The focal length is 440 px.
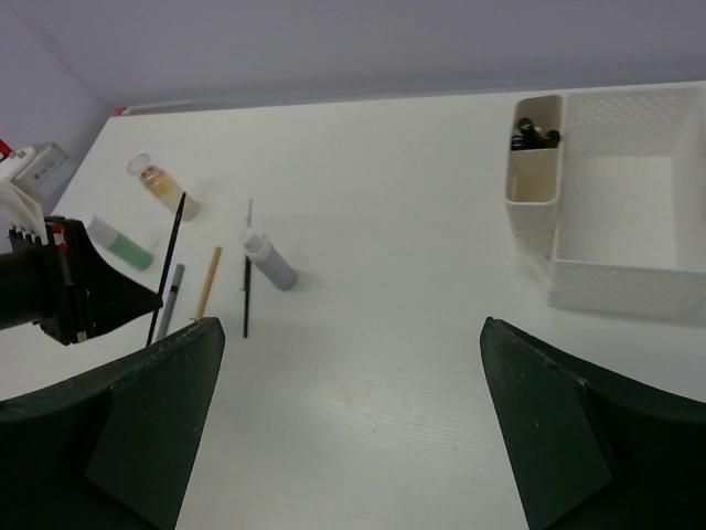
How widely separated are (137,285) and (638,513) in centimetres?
40.5

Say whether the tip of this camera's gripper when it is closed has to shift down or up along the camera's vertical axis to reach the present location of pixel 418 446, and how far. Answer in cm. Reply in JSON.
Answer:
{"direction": "down", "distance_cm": 15.8}

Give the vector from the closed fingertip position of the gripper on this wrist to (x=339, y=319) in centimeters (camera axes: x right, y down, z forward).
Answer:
(-1.2, 4.5, 36.5)

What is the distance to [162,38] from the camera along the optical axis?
0.716 metres

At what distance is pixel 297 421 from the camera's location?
472mm

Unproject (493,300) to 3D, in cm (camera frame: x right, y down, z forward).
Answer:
(15.5, 4.0, 46.7)

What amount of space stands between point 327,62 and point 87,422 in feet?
2.268

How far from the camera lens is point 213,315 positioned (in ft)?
1.883

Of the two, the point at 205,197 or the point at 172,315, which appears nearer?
the point at 172,315

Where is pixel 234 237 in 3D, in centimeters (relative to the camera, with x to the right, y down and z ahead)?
(-16.6, -3.7, 62.8)

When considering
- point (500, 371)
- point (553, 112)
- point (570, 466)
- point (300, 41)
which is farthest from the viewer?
point (300, 41)

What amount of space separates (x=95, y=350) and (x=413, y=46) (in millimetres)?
621

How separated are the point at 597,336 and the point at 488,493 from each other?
0.595 ft

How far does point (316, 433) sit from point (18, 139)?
2.477 ft

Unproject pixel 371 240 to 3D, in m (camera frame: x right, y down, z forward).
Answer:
(0.028, -0.029, 0.553)

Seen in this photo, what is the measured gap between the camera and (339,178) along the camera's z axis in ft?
2.031

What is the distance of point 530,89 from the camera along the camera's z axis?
61.9cm

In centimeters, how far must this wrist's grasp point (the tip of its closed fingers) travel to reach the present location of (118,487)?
8.3

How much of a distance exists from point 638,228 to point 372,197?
308 millimetres

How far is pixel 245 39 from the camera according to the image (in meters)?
0.674

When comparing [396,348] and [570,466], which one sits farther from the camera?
[396,348]

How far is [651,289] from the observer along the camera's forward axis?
1.188 feet

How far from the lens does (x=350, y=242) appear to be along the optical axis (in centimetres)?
56.2

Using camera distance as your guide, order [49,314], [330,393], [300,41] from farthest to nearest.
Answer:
[300,41] > [330,393] > [49,314]

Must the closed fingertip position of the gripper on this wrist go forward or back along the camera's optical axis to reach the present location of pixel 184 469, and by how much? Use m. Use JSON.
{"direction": "back", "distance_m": 0.033}

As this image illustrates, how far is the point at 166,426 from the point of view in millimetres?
104

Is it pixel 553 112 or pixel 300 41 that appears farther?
pixel 300 41
